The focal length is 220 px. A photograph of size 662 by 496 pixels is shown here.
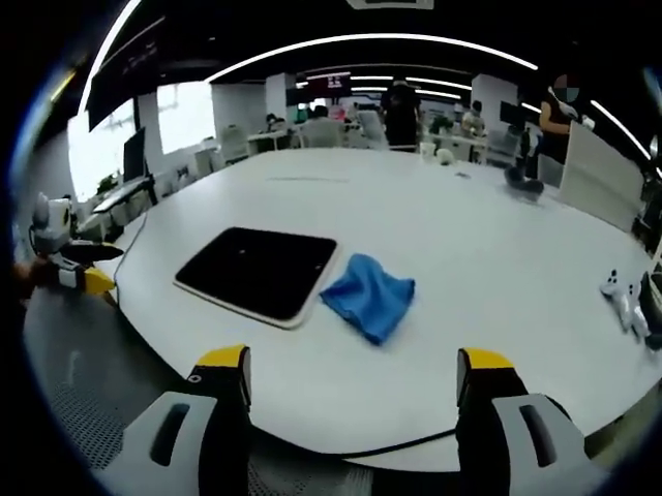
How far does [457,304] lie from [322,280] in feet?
0.524

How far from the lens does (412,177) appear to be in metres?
0.622

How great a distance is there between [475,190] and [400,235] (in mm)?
393

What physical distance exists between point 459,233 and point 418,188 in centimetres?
23.0

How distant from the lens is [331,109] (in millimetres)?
2387

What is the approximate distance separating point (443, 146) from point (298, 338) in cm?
287.6

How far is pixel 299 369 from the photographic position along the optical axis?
6.56 inches

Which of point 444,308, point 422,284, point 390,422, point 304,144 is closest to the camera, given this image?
point 390,422

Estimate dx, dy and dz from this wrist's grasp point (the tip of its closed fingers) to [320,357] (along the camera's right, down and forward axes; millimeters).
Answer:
(-32, 37, 50)

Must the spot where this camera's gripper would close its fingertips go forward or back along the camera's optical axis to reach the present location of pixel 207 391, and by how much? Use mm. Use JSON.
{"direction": "back", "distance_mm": 69}

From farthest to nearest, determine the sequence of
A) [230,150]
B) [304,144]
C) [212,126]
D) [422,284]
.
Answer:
[212,126] → [230,150] → [304,144] → [422,284]

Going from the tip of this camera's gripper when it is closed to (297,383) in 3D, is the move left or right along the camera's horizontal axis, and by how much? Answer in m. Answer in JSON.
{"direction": "left", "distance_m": 0.049}

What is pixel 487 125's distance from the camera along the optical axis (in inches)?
130.39

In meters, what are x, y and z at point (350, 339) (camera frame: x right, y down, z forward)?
(0.006, 0.080, 0.192)

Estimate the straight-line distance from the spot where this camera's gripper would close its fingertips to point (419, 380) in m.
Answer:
0.077

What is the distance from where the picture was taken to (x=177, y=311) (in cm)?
21.2

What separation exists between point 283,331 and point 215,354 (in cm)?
12.0

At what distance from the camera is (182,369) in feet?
0.496

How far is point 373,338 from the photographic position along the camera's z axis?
0.181m

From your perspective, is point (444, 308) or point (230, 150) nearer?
point (444, 308)

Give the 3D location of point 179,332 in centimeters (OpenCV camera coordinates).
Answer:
(-18.8, 9.1, 18.7)

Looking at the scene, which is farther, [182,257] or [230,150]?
[230,150]

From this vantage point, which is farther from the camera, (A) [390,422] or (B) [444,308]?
(B) [444,308]

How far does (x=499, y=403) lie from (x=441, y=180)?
26.40 inches

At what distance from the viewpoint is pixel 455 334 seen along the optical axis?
7.34 inches

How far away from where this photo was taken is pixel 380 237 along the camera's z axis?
0.336 meters

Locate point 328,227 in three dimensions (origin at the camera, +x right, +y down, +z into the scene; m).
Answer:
(-0.025, -0.042, 0.365)
